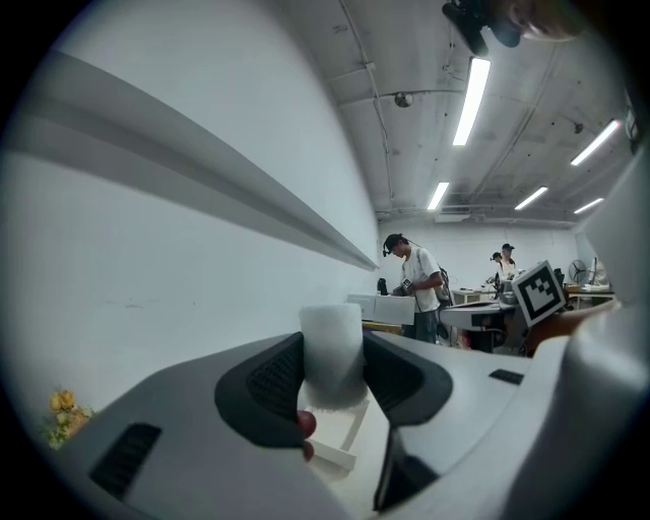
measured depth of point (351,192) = 1.56 meters
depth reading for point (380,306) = 1.33 meters
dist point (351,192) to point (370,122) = 1.09 meters
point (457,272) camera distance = 3.69 meters
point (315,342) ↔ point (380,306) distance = 1.39 meters
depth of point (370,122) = 1.55 meters
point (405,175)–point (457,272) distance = 3.19 meters
